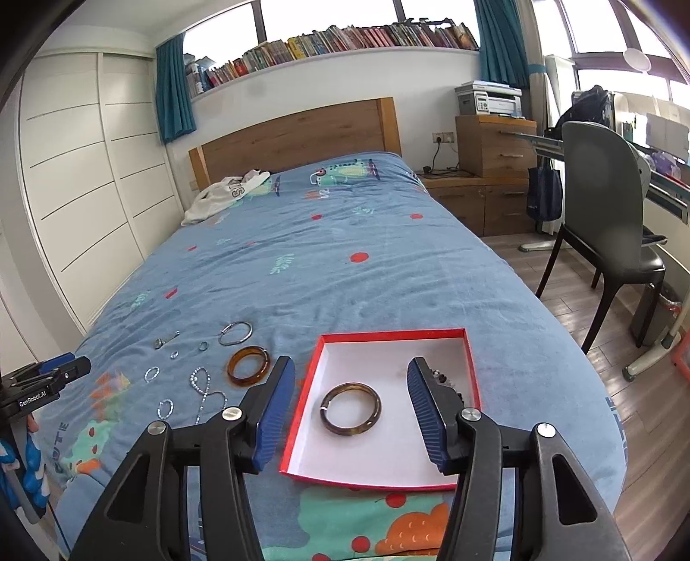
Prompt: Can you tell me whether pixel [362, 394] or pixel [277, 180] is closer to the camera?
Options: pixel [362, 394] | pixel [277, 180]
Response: pixel [362, 394]

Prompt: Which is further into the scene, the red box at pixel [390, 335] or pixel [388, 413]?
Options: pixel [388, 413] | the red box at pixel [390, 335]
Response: the red box at pixel [390, 335]

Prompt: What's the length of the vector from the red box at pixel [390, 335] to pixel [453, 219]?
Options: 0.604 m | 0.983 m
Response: 0.604 m

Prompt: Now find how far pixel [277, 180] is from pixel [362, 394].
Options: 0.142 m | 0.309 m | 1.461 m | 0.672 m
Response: 1.461 m

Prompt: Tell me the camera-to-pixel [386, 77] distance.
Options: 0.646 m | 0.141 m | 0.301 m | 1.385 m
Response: 1.385 m

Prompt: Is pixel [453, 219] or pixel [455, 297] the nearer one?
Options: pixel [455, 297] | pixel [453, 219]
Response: pixel [455, 297]

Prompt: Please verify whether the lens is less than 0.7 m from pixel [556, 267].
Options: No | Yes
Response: No

